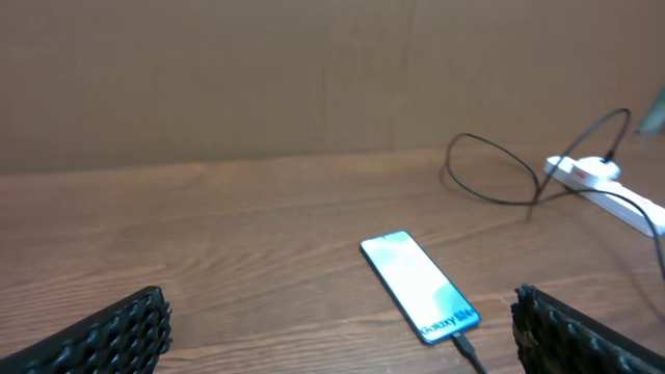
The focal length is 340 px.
true distance the spot at pixel column 608, row 25 to the spot at pixel column 55, row 20 (mm) = 969
far object the spot at pixel column 608, row 25 vs the spot at pixel column 263, row 300 = spot at pixel column 608, row 25
estimated depth of the spot at pixel column 55, row 20 (mm) = 476
camera range to the spot at pixel column 246, row 119 (mm) = 612
camera distance difference the spot at pixel column 472, row 198 vs the spot at pixel column 33, row 249 (mm) = 147
depth reading for the spot at pixel column 620, row 230 (mm) = 521
straight-line distance the spot at pixel column 246, row 119 to the spot at pixel column 263, row 300 (mm) = 350
